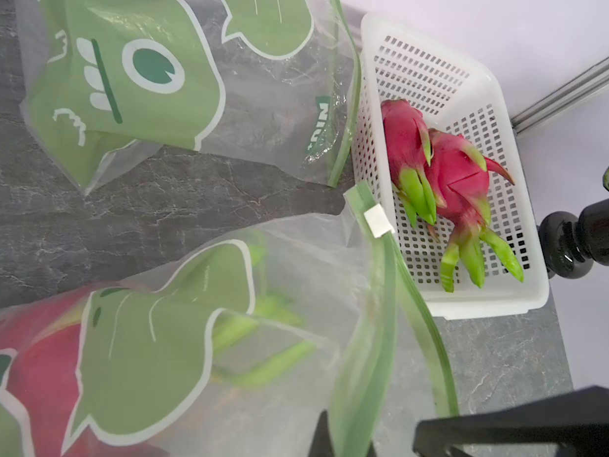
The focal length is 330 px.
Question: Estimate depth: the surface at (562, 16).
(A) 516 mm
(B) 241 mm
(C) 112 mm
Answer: (A) 516 mm

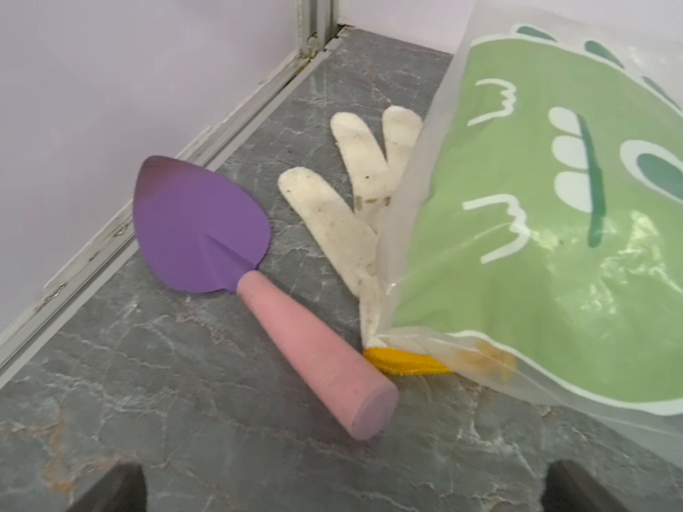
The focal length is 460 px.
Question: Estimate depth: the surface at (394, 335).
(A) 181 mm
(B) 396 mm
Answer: (A) 181 mm

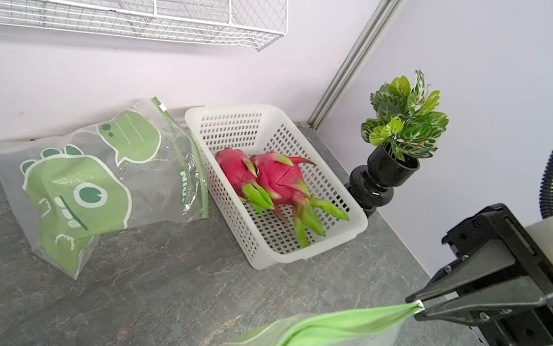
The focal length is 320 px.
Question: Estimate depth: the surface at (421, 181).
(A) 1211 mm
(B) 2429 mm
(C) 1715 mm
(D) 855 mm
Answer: (D) 855 mm

